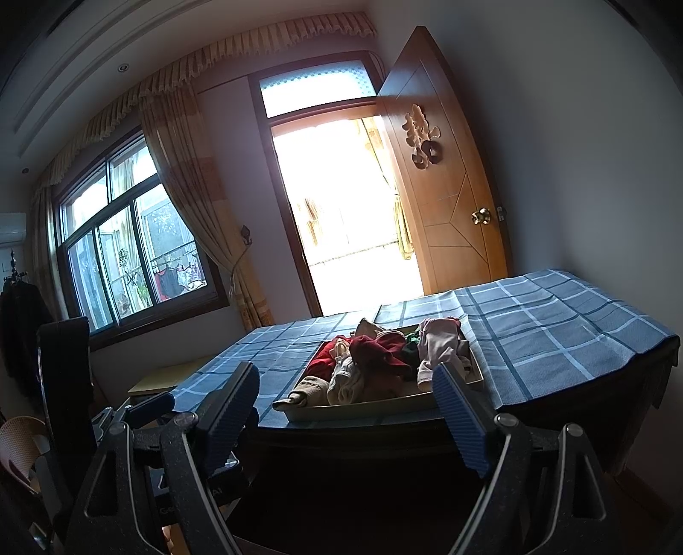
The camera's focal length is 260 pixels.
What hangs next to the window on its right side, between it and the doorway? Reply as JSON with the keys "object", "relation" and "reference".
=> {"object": "curtain", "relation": "next to", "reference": "window"}
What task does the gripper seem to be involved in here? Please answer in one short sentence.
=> It seems to be picking up or sorting small fabric items, possibly socks.
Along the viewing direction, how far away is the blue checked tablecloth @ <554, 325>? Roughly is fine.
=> It's roughly 0.4 metres from the lens.
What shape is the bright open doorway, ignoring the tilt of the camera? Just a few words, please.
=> A tall rectangle
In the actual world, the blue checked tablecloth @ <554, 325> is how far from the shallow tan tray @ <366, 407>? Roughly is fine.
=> The distance is about 0.4 metres.
